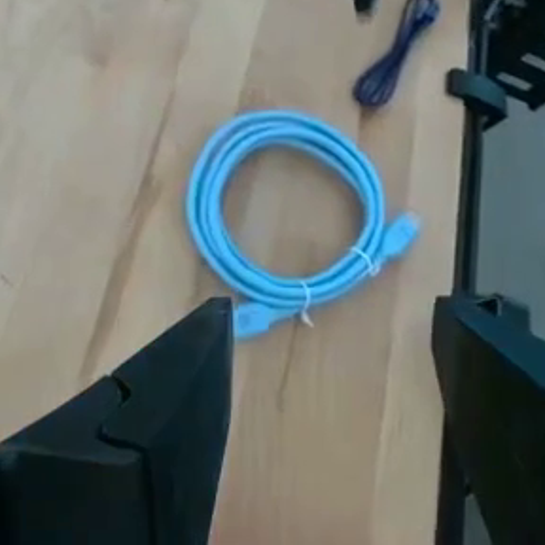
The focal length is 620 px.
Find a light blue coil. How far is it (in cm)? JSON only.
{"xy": [279, 298], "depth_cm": 38.2}
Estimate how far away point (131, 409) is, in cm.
6.6
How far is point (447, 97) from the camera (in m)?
0.520
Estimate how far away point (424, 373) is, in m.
0.417
